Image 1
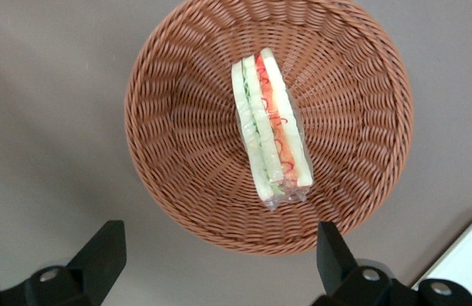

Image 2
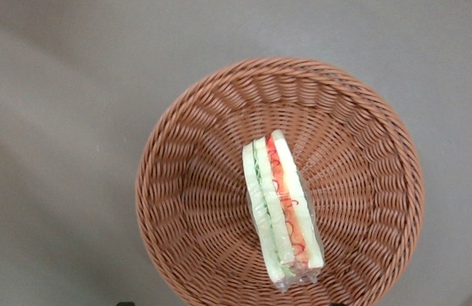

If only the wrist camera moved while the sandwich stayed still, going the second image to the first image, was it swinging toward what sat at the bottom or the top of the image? The bottom
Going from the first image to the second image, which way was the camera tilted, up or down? Up
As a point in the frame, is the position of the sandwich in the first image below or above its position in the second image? Above
